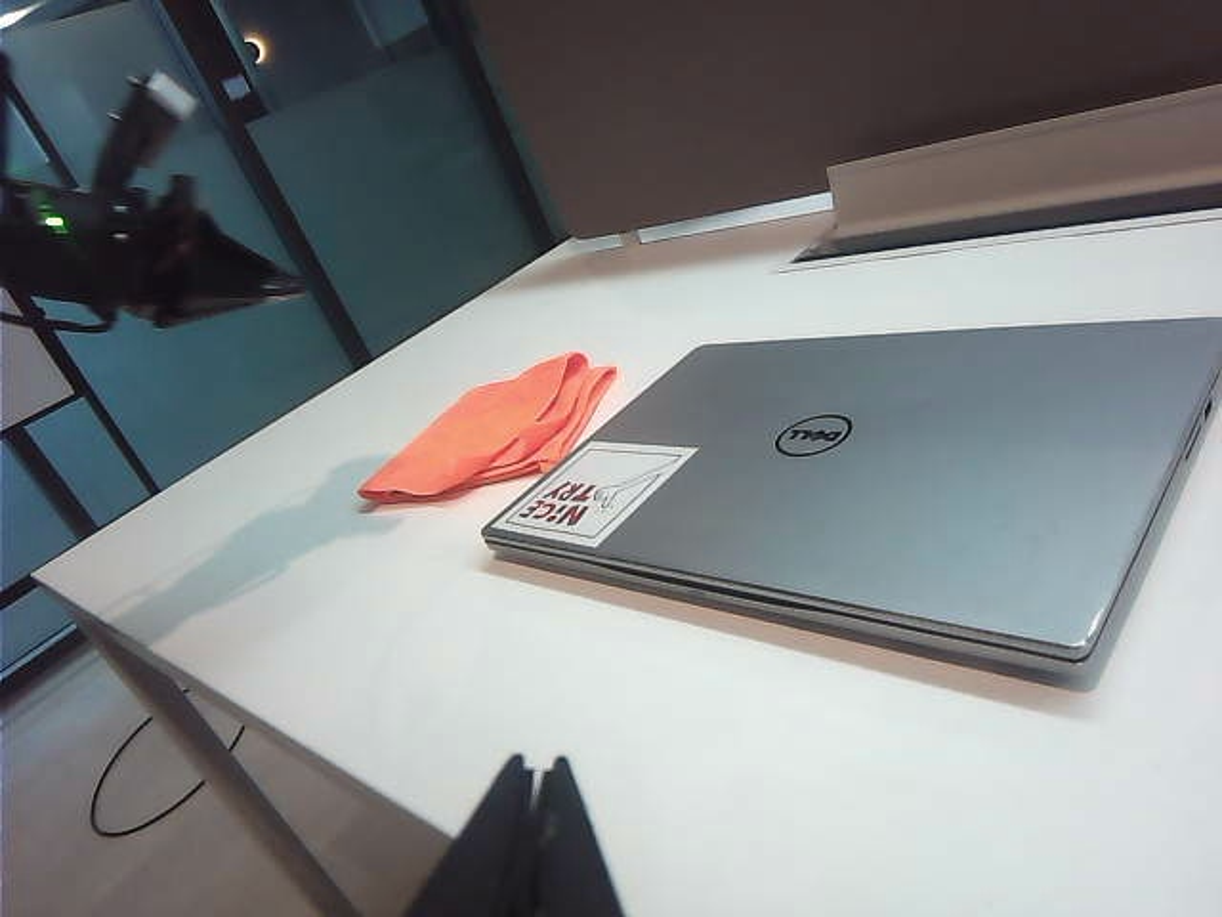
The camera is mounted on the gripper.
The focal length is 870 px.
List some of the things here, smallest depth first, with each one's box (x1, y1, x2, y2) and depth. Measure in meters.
- gray laptop: [483, 319, 1222, 672]; 0.351 m
- orange cloth: [359, 353, 617, 502]; 0.638 m

